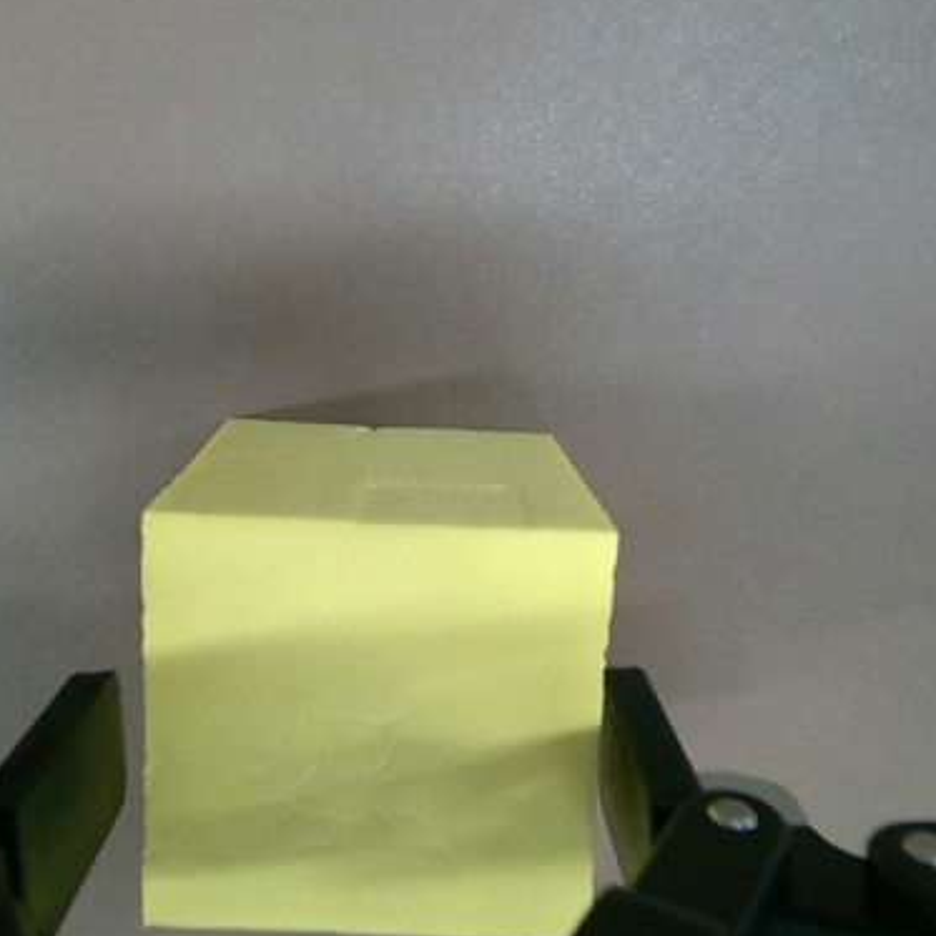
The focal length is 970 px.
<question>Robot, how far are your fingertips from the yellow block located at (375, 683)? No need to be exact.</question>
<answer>0.04 m.</answer>
